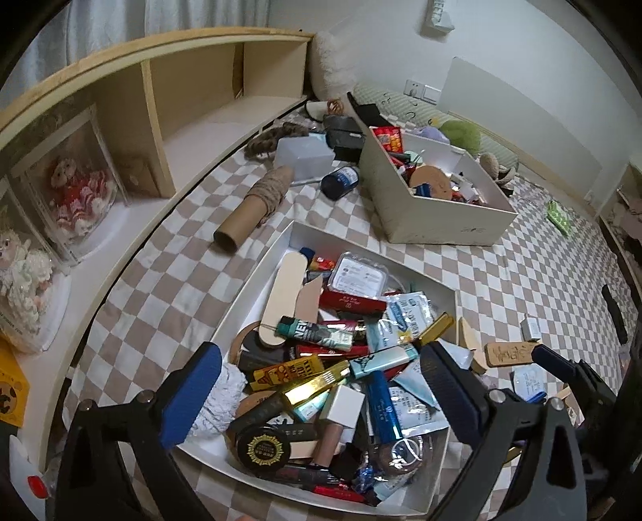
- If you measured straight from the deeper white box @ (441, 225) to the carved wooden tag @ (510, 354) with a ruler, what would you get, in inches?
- Approx. 10.6 in.
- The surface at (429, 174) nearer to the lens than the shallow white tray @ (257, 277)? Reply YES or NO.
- NO.
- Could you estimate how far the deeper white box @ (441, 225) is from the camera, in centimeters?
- Approx. 40.8 cm.
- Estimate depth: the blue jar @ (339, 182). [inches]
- Approx. 17.3 in.
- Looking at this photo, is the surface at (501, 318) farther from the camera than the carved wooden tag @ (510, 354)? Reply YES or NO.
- YES.
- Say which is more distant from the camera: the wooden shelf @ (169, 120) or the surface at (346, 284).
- The wooden shelf @ (169, 120).
